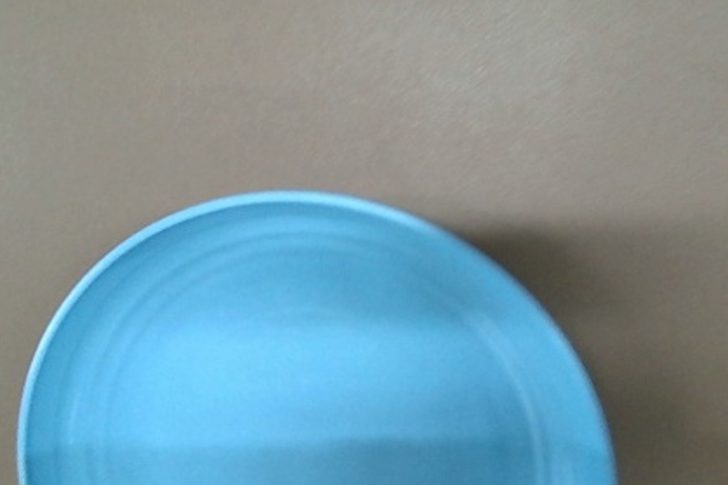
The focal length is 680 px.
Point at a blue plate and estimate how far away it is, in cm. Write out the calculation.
Position in the image: (311, 357)
Endpoints: (22, 411), (597, 403)
Size in the image = sqrt((597 - 22)^2 + (411 - 403)^2) = 575 px
Physical size ≈ 18.4 cm
Depth = focal length * physical size / size in the image = 680 * 18.4 / 575 = 21.8 cm
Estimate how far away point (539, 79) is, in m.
0.202
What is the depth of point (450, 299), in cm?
20.8
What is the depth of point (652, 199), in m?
0.204
